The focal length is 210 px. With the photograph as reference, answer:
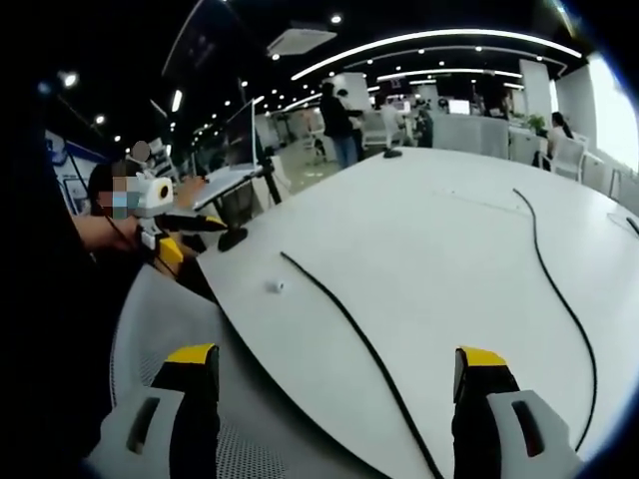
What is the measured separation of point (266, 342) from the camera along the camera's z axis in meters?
0.28

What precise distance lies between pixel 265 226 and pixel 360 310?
1.394 ft

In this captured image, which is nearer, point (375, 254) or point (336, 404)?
point (336, 404)

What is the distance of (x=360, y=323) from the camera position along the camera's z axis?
0.27 m

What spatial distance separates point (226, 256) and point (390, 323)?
44.4 cm

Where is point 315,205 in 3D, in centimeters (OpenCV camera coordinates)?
(-4.1, -13.3, 64.4)

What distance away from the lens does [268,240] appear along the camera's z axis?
0.52 meters

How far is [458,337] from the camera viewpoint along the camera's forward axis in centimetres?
20.9

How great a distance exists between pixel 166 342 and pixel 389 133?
10.406 feet

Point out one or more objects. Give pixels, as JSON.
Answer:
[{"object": "cable", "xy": [347, 313]}]

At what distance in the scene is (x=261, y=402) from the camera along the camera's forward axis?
20.0 centimetres

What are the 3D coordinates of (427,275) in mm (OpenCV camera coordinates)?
(158, 45, 308)

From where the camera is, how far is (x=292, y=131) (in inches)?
204.53

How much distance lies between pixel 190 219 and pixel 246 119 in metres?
0.48

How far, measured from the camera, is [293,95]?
473.3 centimetres

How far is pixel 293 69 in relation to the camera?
3893 millimetres

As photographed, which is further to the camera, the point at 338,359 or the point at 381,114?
the point at 381,114
